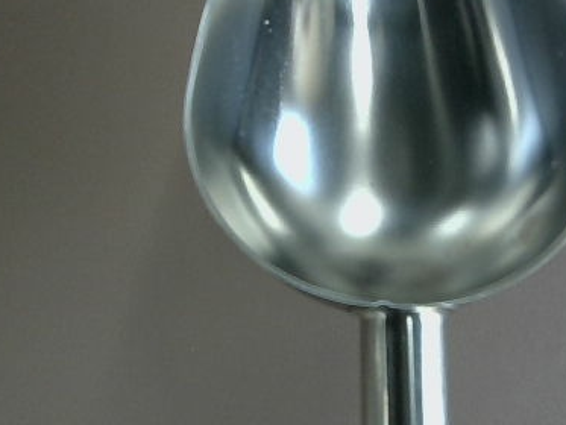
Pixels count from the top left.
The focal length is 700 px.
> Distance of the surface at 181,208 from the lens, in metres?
0.289 m.
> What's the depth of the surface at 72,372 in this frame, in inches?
11.4 in.
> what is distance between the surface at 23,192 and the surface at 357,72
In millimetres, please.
193 mm.
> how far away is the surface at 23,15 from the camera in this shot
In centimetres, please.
29.8 cm.
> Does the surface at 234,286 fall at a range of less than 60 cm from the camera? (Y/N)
Y.
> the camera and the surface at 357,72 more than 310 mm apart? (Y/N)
N.
